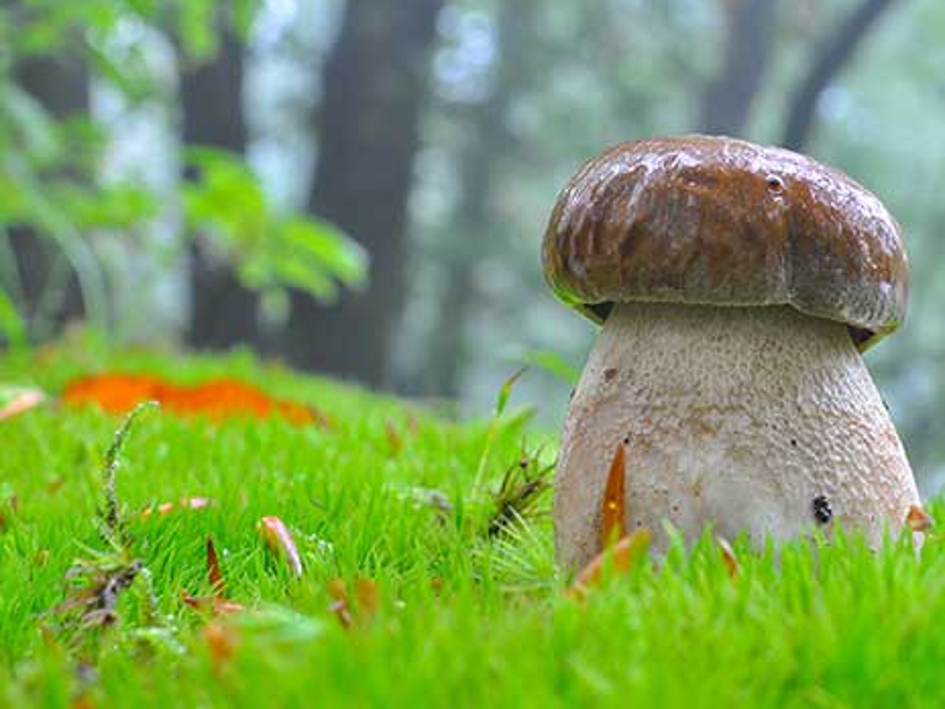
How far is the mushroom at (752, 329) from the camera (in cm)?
41.4
